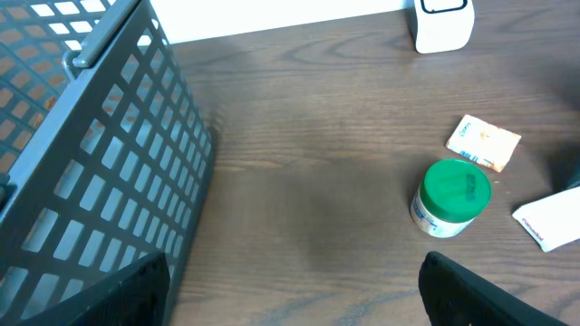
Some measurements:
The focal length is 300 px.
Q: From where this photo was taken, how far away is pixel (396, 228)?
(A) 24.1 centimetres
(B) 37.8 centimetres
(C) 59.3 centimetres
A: (B)
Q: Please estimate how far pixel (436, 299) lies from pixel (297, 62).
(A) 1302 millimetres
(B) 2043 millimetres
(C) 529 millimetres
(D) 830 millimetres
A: (C)
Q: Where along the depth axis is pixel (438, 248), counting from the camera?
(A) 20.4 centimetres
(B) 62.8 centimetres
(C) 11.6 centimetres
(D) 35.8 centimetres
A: (D)
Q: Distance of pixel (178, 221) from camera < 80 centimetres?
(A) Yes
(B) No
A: (A)
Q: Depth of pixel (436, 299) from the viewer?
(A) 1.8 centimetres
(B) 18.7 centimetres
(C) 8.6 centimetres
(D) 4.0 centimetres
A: (C)
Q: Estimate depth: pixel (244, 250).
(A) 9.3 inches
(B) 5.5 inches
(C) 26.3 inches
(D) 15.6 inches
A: (D)
